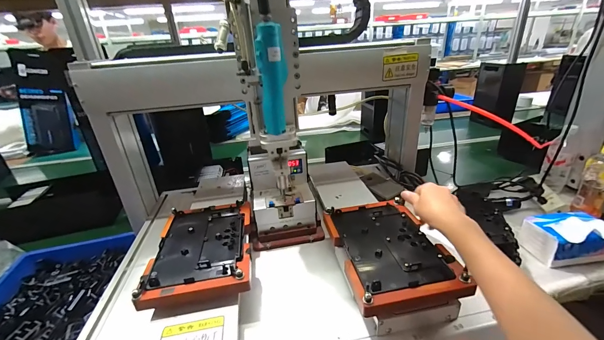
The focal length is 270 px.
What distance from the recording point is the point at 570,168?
0.824 metres

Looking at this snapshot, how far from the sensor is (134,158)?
63.2 cm

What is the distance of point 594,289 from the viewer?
58.0 cm

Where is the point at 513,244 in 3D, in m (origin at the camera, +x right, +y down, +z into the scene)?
(0.423, 0.149, 0.546)

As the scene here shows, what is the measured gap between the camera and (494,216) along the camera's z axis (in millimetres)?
608

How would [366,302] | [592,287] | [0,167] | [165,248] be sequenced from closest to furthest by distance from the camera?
1. [366,302]
2. [165,248]
3. [592,287]
4. [0,167]

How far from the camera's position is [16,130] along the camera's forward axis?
77.64 inches

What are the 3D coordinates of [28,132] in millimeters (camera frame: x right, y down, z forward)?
(-1711, -233, 1709)

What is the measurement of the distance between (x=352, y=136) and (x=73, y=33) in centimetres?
139.9

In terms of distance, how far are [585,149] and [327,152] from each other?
2.552ft

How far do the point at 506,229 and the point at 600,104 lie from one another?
52.8 cm

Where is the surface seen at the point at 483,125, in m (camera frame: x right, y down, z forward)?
(1.070, -0.261, 1.614)

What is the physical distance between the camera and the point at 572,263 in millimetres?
621

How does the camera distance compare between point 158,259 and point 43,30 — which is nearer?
point 158,259

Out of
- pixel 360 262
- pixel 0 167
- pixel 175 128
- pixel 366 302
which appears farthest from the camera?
pixel 0 167

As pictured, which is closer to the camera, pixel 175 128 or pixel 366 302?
pixel 366 302

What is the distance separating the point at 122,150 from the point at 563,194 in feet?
4.113

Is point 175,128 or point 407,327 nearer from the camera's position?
point 407,327

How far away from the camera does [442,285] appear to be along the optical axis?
363 mm

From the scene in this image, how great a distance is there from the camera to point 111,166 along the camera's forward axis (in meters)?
0.574

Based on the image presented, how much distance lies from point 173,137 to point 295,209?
909 mm

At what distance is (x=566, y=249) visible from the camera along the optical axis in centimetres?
60.3

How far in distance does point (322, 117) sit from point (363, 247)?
4.430 ft
